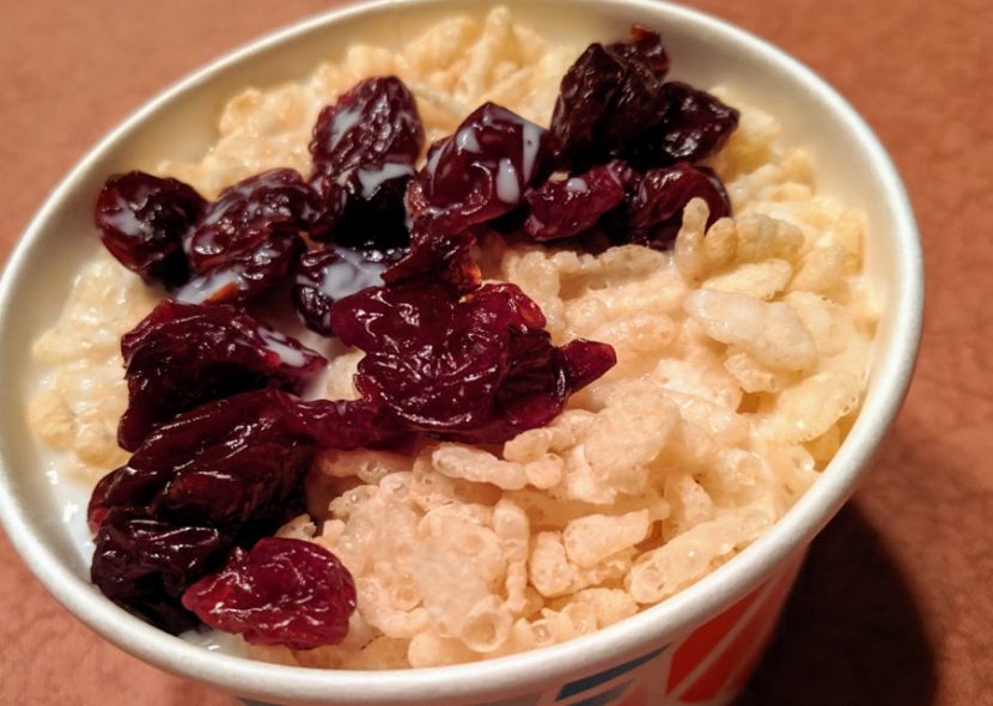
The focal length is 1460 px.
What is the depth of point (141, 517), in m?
0.13
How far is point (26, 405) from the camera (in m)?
0.15
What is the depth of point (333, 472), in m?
0.13
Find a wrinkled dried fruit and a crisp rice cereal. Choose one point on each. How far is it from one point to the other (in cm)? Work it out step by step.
Wrinkled dried fruit: pixel (458, 358), depth ≈ 13.0 cm
Crisp rice cereal: pixel (615, 445), depth ≈ 12.2 cm
Difference in the image plane ≈ 1.5 cm
Depth difference = 13.0 − 12.2 = 0.8 cm
Straight-line distance = √(difference in the image plane² + depth difference²) = √(1.5² + 0.8²) = 1.7 cm
